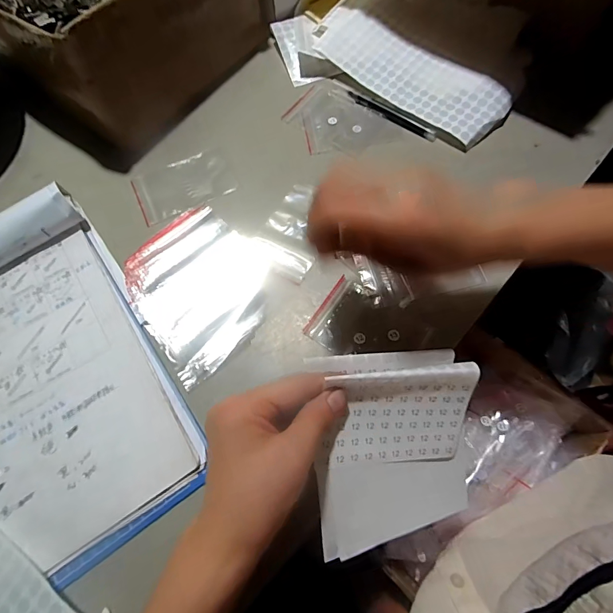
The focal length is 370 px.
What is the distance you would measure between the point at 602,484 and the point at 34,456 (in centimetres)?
48.9

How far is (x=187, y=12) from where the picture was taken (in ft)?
1.292

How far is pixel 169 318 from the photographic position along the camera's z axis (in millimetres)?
341

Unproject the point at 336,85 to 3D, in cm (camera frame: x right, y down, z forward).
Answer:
(3.6, -26.2, 44.3)

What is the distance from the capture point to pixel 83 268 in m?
0.359

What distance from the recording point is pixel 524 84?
0.425m

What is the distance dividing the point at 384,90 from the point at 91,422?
0.448 m

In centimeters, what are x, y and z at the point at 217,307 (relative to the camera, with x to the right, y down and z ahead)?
(-8.2, 0.1, 34.6)

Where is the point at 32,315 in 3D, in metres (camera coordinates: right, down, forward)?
(-0.251, 0.008, 0.344)

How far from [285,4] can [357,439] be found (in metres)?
0.514

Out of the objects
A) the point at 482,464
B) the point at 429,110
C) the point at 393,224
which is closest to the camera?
the point at 393,224

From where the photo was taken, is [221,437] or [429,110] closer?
[221,437]

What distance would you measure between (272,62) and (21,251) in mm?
367

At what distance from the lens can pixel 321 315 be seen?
339 millimetres

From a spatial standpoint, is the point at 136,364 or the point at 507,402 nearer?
the point at 136,364

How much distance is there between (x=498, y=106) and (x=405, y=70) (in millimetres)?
111

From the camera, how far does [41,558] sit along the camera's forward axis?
265 mm

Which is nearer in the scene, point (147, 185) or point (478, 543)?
point (478, 543)

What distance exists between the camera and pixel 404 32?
0.441m

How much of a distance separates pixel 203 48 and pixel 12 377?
1.317 feet

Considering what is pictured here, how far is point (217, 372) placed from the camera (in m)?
0.324

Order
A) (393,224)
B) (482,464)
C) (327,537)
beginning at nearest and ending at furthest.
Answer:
(393,224) < (327,537) < (482,464)

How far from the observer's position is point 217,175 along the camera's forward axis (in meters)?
0.412
